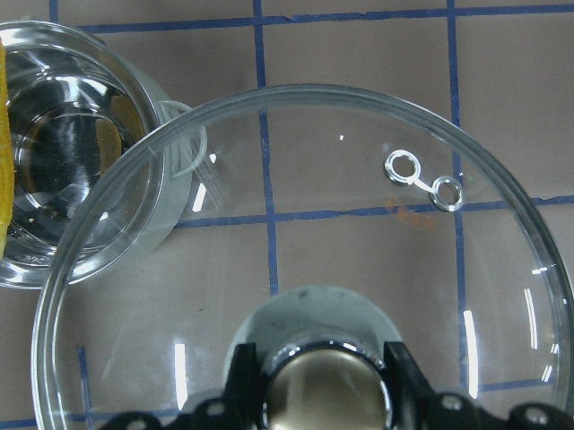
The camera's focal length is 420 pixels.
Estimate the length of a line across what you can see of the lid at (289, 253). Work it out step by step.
Physical size ≈ 22.3 cm
Endpoints: (54, 260), (554, 246)
Size in pixels = √((554 - 54)² + (260 - 246)²) = 500 px
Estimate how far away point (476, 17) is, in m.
0.51
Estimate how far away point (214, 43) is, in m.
0.50
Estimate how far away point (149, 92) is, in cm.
38.0
